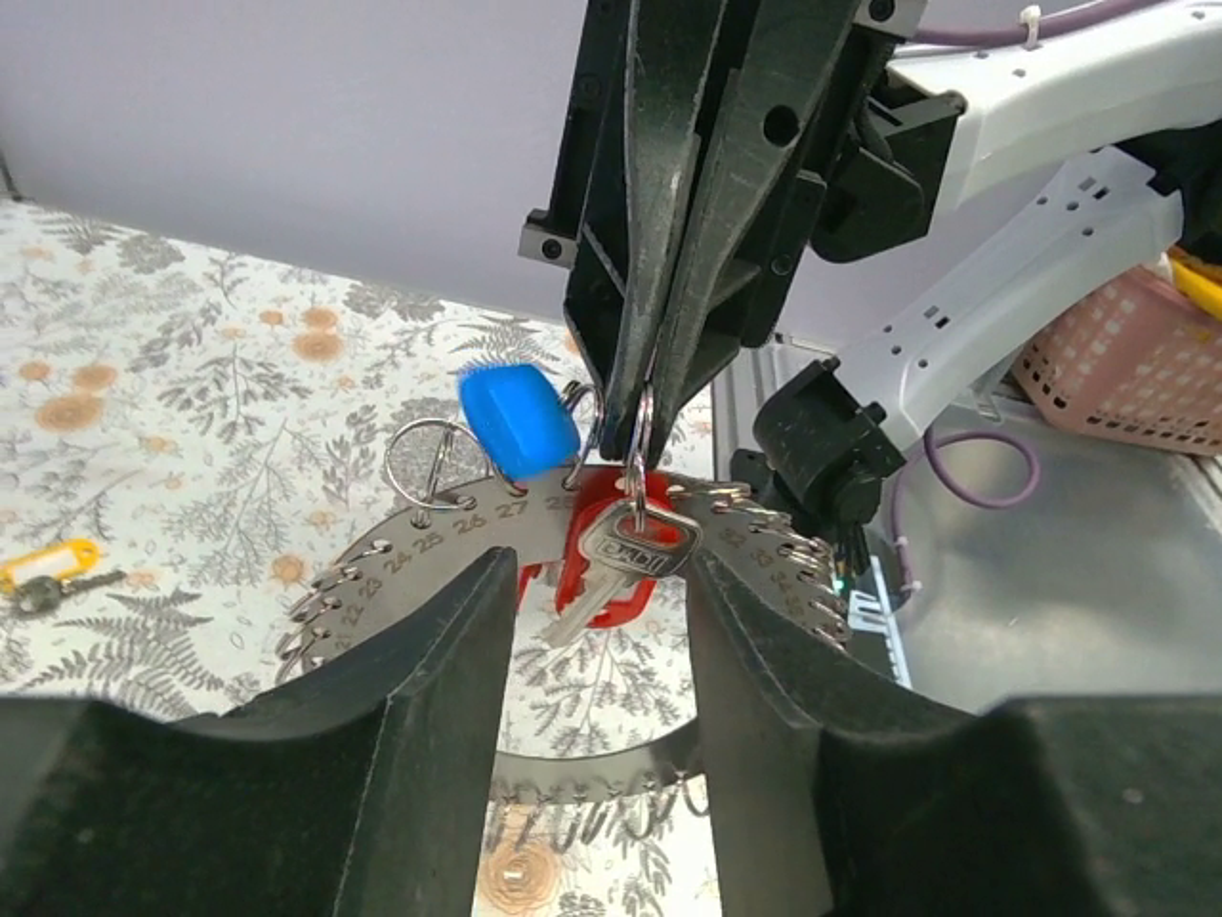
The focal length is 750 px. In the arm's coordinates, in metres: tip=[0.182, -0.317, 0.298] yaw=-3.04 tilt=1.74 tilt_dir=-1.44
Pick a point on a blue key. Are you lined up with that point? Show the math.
Blue key: at (520, 421)
Spot straight below the gripper: (524, 805)
Gap right in the picture ≈ -0.020 m
Gap up in the picture ≈ 0.002 m
Picture right, in the arm's axes = (cos(yaw), sin(yaw)) = (cos(-3.04), sin(-3.04)) = (-0.995, -0.101)
Picture up, in the arm's axes = (-sin(yaw), cos(yaw)) = (0.101, -0.995)
Move = gap right × picture right + gap up × picture up = -0.020 × (-0.995, -0.101) + 0.002 × (0.101, -0.995) = (0.020, 0.000) m
Target = tip + move = (0.182, -0.317) + (0.020, 0.000) = (0.202, -0.317) m
Length of the move = √(0.020² + 0.000²) = 0.02000 m
Lined up (within 0.02 m)? 0.02000 ≥ 0.02, so no
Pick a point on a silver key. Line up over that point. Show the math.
Silver key: at (621, 554)
Spot straight below the gripper: (524, 805)
Gap right in the picture ≈ 0.006 m
Gap up in the picture ≈ 0.008 m
Picture right, in the arm's axes = (cos(yaw), sin(yaw)) = (cos(-3.04), sin(-3.04)) = (-0.995, -0.101)
Picture up, in the arm's axes = (-sin(yaw), cos(yaw)) = (0.101, -0.995)
Move = gap right × picture right + gap up × picture up = 0.006 × (-0.995, -0.101) + 0.008 × (0.101, -0.995) = (-0.005, -0.009) m
Target = tip + move = (0.182, -0.317) + (-0.005, -0.009) = (0.177, -0.326) m
Length of the move = √((-0.005)² + (-0.009)²) = 0.010 m
Already lined up (within 0.02 m)? 0.010 < 0.02, so yes
